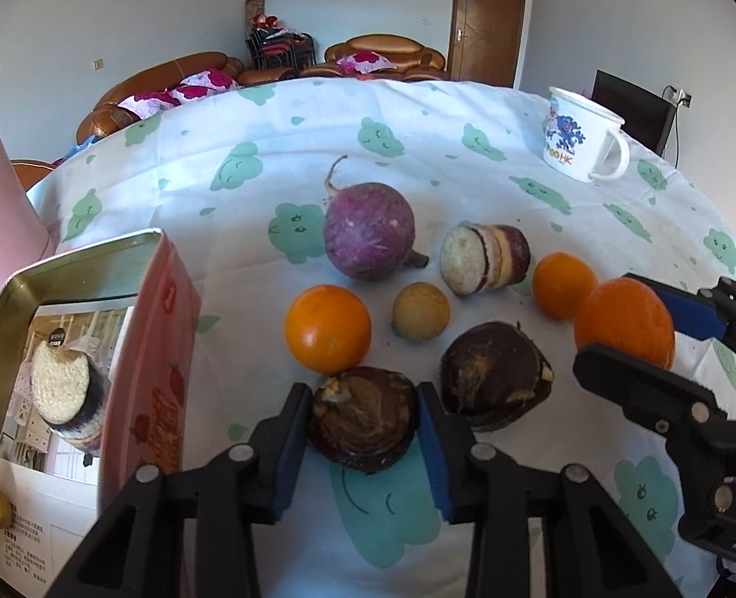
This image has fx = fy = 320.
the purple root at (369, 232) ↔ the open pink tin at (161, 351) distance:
0.10m.
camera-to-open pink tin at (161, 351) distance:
0.11m.
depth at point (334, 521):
0.09m.
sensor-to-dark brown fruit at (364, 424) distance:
0.10m.
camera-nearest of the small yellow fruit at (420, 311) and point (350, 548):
Point (350, 548).
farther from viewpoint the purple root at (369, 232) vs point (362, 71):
Point (362, 71).
